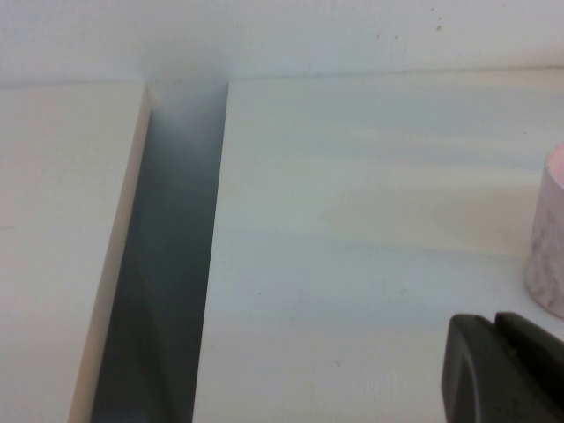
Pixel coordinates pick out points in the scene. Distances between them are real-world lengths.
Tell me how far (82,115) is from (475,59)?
0.393 m

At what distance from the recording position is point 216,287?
0.324 m

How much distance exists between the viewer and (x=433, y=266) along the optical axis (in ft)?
1.097

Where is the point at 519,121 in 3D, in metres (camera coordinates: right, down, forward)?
(0.207, -0.081, 0.465)

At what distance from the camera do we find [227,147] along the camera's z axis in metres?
0.447

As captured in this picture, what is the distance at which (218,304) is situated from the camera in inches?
12.37

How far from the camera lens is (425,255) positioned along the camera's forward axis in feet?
1.122

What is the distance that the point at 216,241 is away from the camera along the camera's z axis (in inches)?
14.06

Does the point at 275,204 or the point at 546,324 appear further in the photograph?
the point at 275,204

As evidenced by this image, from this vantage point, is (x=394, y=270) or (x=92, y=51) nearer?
(x=394, y=270)

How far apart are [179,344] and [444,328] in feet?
1.694

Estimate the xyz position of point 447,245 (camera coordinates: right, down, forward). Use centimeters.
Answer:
(10.8, 2.1, 34.9)

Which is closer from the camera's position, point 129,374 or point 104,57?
point 104,57

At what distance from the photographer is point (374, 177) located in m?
0.408

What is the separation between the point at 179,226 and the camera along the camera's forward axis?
0.628 m

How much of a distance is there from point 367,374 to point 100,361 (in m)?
0.154

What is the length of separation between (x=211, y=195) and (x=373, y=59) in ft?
0.752
